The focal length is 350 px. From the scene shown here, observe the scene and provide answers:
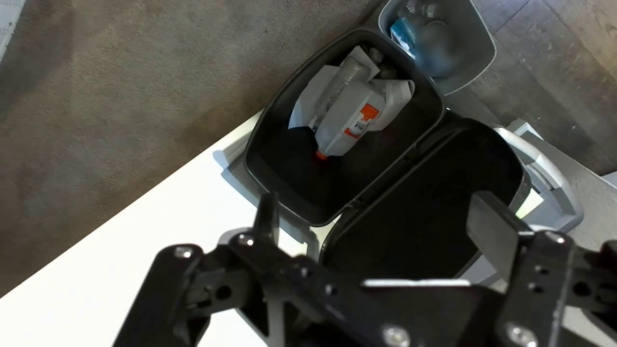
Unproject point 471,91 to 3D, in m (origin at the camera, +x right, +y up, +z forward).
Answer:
(0.538, 0.279, 1.184)

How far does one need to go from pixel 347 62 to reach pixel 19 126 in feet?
4.453

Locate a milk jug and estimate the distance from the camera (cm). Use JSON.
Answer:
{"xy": [349, 120], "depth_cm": 97.1}

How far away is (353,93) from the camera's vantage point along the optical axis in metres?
0.978

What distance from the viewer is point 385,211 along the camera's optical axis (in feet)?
2.280

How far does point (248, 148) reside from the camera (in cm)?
73.0

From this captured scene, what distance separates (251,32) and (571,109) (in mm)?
1090

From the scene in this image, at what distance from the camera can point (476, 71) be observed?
90.0 cm

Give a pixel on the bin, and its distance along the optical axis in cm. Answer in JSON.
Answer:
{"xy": [274, 186], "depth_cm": 79.0}

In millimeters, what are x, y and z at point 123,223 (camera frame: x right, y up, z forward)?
(-277, -72, 523)

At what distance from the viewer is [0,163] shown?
1.509 metres

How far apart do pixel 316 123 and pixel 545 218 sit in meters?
0.642

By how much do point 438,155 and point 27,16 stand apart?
1.489 metres

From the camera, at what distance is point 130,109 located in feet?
4.440

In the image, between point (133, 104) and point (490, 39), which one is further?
point (133, 104)

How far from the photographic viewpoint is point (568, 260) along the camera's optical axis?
0.337 ft

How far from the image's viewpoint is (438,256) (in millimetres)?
499

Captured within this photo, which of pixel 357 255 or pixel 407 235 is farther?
pixel 357 255

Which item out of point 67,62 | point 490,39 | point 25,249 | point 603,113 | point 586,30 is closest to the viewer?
point 490,39
